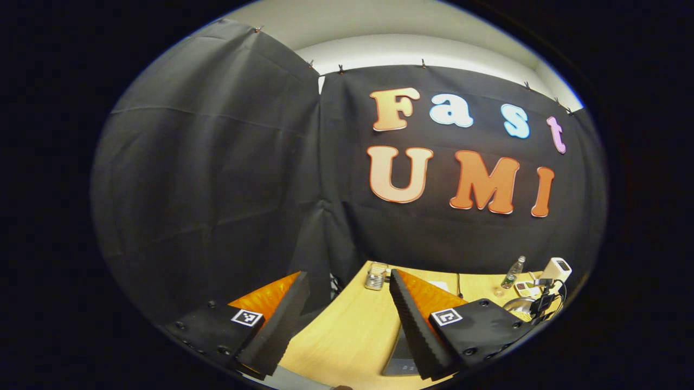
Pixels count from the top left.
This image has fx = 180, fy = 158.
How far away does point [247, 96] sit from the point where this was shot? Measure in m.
0.461m
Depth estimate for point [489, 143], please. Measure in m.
0.566m
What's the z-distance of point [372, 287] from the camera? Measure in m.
0.610m
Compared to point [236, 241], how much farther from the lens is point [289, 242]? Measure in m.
0.226m
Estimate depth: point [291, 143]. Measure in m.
0.706m
